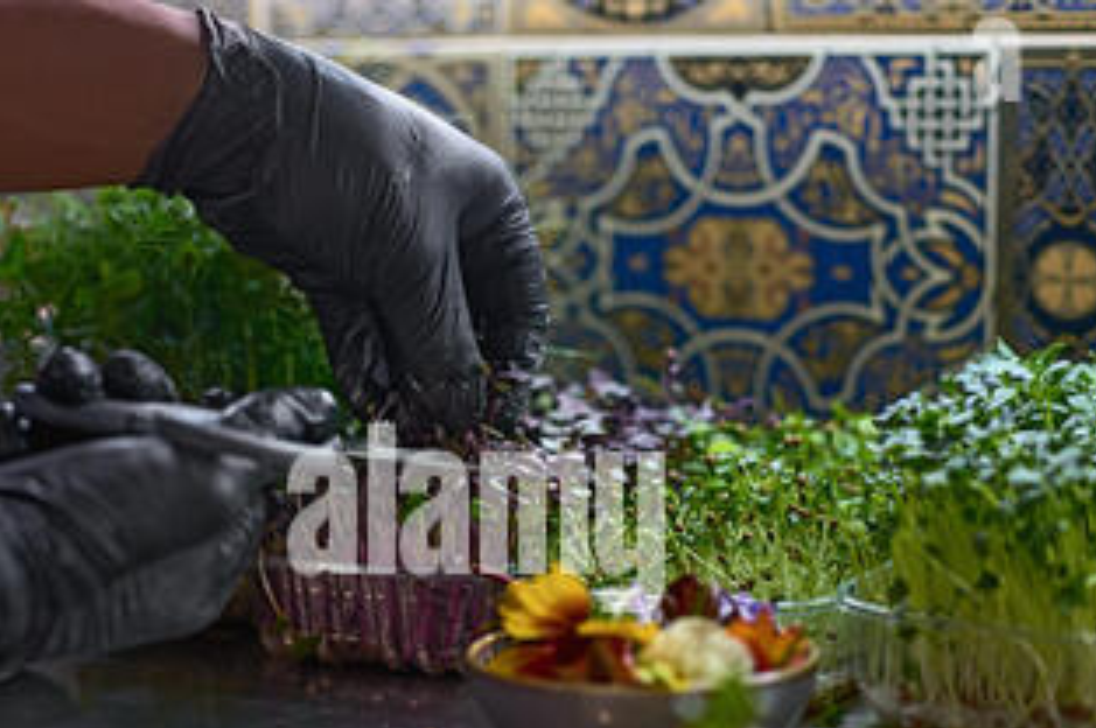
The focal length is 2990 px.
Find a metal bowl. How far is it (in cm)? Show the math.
Position in the image: (611, 708)
Edge pixels: (484, 712), (807, 705)
Size in the image = √((807 − 484)² + (712 − 705)²) = 323 px
Real size ≈ 10.7 cm
Depth = focal length × real size ÷ size in the image = 2990 × 10.7 ÷ 323 = 99.0 cm
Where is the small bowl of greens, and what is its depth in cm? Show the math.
Position in the image: (632, 670)
Edge pixels: (467, 677), (817, 663)
Size in the image = √((817 − 467)² + (677 − 663)²) = 350 px
Real size ≈ 11.8 cm
Depth = focal length × real size ÷ size in the image = 2990 × 11.8 ÷ 350 = 100.8 cm
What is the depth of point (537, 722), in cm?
100.6
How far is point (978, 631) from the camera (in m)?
1.063
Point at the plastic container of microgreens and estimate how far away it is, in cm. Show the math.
Position in the image: (372, 614)
Edge pixels: (257, 610), (491, 621)
Size in the image = √((491 − 257)² + (621 − 610)²) = 234 px
Real size ≈ 9.3 cm
Depth = focal length × real size ÷ size in the image = 2990 × 9.3 ÷ 234 = 118.8 cm
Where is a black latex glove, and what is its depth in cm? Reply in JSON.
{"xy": [106, 537], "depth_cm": 95.9}
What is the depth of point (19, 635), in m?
0.948
